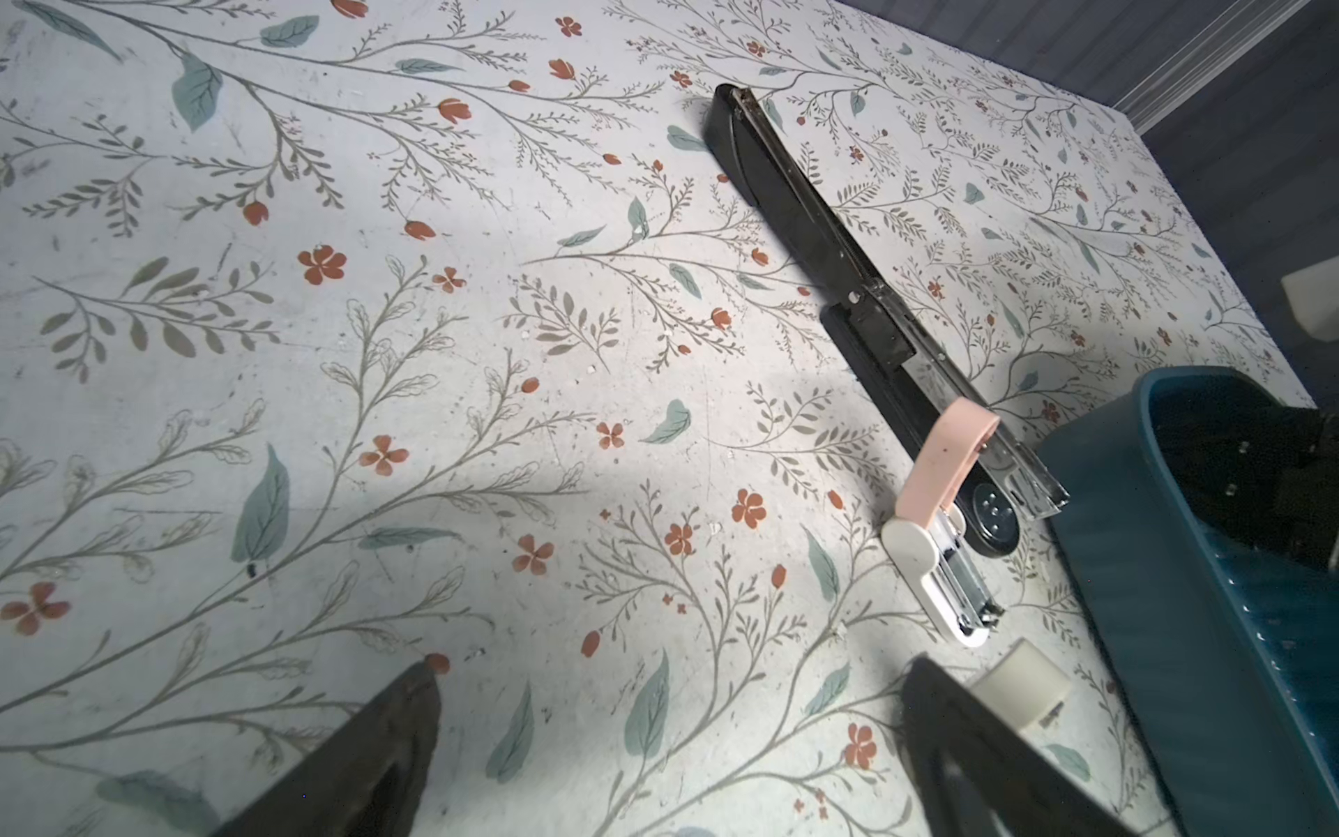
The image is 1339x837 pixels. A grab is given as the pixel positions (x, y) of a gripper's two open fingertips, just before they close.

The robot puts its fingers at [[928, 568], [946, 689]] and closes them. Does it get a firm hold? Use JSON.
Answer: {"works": false, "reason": "finger_hits_object"}

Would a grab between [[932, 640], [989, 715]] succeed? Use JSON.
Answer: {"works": true}

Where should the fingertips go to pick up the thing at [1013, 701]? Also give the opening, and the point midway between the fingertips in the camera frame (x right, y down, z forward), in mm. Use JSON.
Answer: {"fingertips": [[924, 633], [998, 717]], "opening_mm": 36, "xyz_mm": [102, 84, 165]}

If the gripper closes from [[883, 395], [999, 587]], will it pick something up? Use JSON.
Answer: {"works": true}

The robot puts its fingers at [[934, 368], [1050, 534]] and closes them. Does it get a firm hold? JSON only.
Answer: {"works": false, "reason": "misses"}

